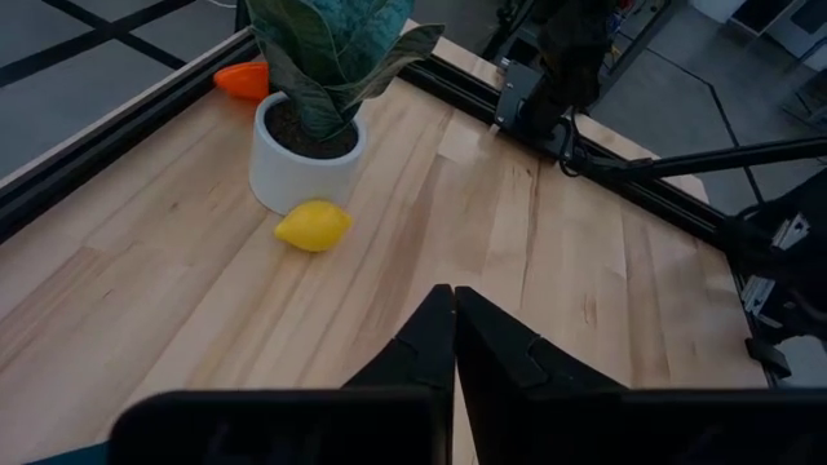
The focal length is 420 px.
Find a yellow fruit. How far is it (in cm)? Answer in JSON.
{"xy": [314, 225], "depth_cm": 34.8}
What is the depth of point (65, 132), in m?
1.298
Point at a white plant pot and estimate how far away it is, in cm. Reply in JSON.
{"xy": [293, 178], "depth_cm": 34.6}
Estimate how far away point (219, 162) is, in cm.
39.4
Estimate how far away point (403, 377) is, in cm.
6.1
